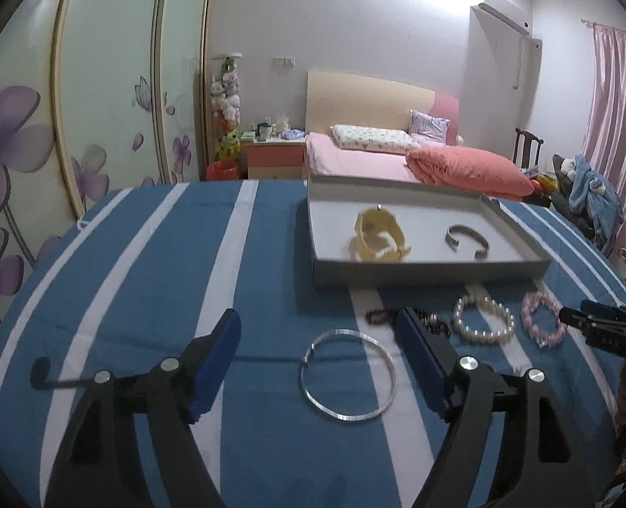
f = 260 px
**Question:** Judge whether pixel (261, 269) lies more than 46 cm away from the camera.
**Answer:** no

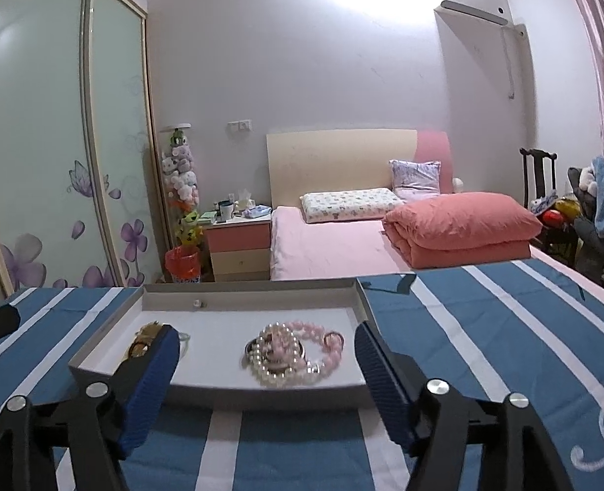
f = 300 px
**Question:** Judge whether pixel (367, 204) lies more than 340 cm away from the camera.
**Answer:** no

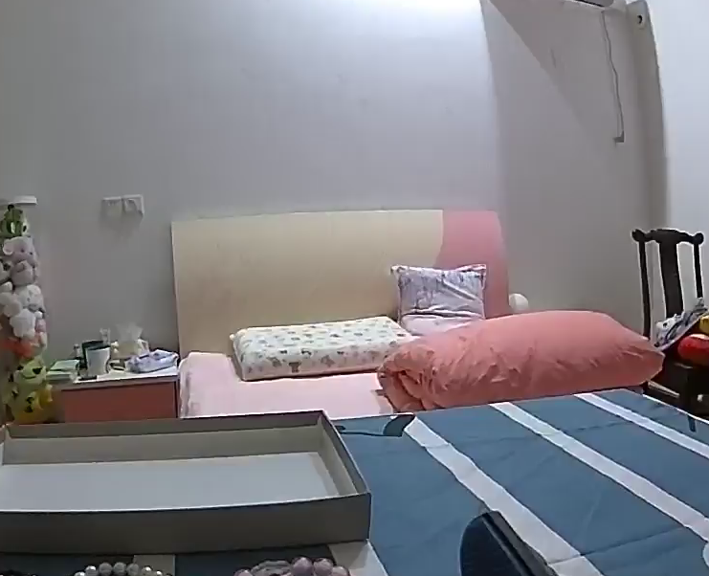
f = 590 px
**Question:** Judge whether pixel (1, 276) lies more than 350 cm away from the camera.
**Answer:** no

